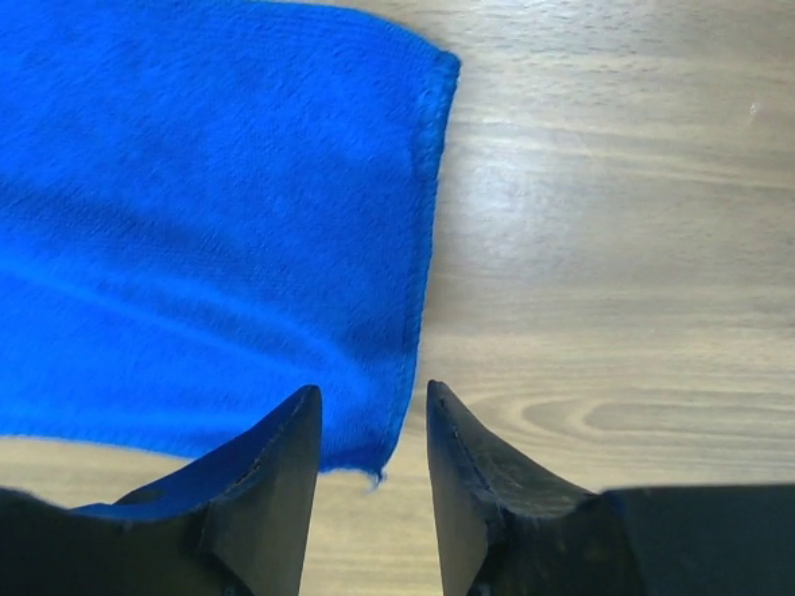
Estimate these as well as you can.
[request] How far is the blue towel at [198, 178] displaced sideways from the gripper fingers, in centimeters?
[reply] Close to 4.5 cm to the left.
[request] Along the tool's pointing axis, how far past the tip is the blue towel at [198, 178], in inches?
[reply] That'd be 1.5 in.
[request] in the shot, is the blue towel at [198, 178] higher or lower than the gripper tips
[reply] The blue towel at [198, 178] is higher in the shot.
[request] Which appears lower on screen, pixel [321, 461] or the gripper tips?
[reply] In the 2D image, pixel [321, 461] appears lower than the gripper tips.
